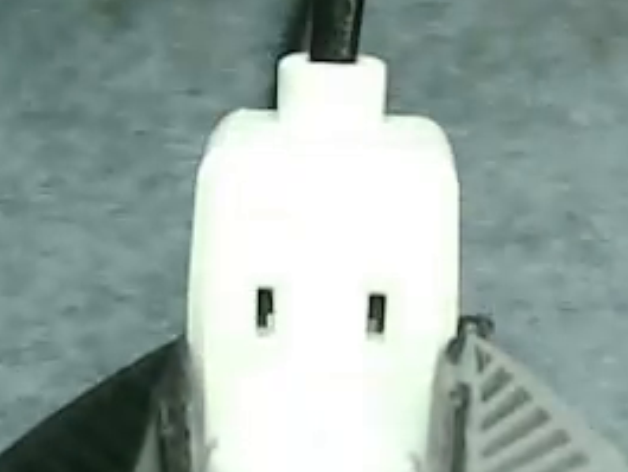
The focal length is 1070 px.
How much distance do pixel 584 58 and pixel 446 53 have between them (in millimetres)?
24

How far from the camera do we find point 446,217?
115 mm

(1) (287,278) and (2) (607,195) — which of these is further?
(2) (607,195)

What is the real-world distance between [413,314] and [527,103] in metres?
0.086

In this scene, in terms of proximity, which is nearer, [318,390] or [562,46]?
[318,390]

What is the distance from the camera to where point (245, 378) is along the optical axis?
117 millimetres

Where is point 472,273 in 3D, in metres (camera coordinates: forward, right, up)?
(0.199, 0.029, -0.007)

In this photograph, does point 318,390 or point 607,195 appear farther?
point 607,195

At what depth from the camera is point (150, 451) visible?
11.2 centimetres

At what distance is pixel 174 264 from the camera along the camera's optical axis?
200 mm

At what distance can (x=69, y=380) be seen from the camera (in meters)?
0.206

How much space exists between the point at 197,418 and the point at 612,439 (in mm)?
110

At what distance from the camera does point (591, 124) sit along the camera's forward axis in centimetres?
19.2

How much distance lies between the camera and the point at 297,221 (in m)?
0.115

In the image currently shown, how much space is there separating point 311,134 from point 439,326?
0.025 m

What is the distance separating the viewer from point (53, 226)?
19.8 cm

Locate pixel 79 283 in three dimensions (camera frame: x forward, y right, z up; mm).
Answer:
(201, -45, -9)

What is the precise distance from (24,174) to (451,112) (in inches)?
3.12

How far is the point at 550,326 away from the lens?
201 mm

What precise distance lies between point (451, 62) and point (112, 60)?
6.1 centimetres

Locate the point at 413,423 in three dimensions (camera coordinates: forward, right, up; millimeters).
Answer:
(117, 11, -20)
